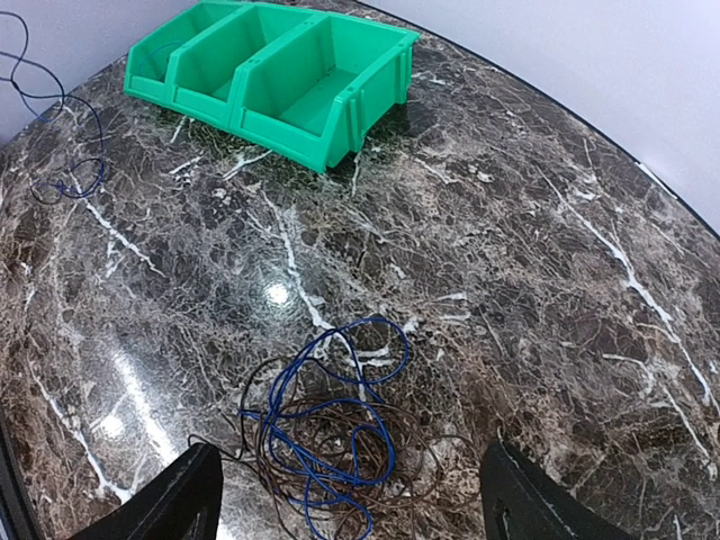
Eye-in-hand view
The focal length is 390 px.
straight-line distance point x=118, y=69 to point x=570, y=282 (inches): 29.3
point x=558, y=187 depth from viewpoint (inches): 13.1
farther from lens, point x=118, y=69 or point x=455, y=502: point x=118, y=69
